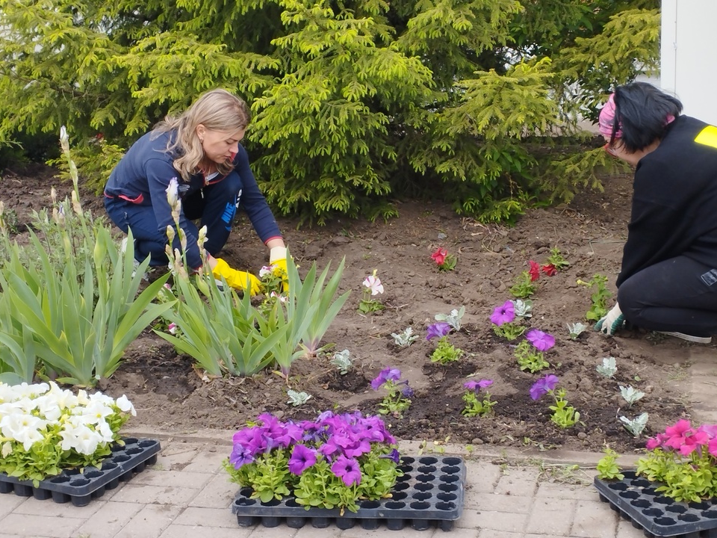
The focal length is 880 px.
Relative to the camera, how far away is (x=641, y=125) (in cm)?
347

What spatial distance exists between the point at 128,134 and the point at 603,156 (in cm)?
304

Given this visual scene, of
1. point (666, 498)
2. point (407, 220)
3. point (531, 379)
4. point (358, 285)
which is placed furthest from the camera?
point (407, 220)

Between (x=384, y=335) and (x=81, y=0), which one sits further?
(x=81, y=0)

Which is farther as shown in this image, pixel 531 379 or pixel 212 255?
pixel 212 255

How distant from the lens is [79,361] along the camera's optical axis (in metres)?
3.48

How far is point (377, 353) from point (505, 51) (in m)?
3.10

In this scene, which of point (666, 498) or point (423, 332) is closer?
point (666, 498)

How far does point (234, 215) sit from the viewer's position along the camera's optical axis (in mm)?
4844

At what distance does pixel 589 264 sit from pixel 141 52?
2964 millimetres

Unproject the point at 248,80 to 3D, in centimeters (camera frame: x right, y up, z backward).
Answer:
(-65, 111, -524)

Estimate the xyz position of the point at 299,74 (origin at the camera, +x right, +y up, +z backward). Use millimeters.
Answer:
(-342, 1138, -5187)

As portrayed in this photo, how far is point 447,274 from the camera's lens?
4997mm

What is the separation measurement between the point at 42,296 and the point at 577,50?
3921mm

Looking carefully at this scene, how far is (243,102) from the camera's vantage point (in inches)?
166

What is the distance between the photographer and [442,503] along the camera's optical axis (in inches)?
102

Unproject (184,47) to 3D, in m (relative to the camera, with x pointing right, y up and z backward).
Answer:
(-1.03, 1.32, -5.29)

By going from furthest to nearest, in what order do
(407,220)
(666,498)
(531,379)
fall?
(407,220) → (531,379) → (666,498)

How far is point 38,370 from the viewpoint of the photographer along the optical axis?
3678 millimetres

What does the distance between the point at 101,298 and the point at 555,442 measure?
1.79m

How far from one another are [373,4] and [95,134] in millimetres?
2213

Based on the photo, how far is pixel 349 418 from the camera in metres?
2.77

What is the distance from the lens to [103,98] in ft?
19.9
